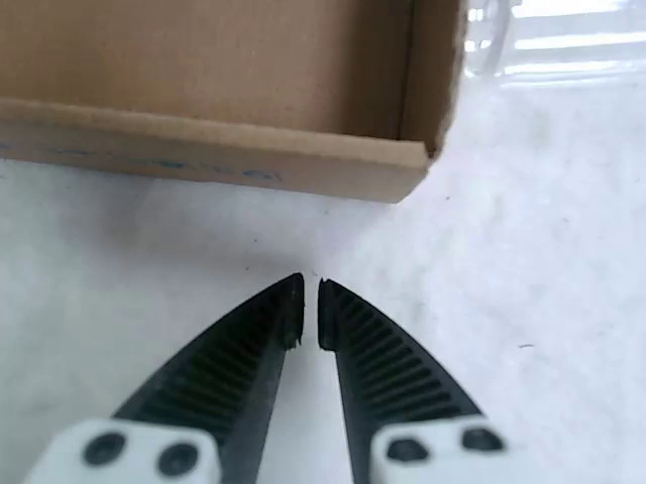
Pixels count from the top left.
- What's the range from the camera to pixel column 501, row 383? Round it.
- 0.16 metres
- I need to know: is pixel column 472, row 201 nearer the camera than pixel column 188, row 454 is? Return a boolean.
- False
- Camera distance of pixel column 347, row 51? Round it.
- 0.18 metres
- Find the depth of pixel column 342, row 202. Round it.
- 0.17 metres
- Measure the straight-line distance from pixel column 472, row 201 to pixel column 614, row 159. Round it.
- 0.06 metres
